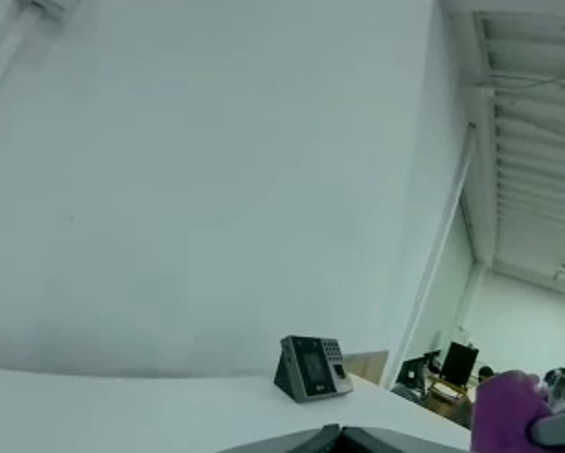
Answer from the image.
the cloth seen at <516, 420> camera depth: 158 millimetres
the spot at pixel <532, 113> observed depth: 1556 millimetres
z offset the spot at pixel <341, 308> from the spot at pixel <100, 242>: 540 millimetres
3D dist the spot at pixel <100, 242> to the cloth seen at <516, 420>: 581 millimetres
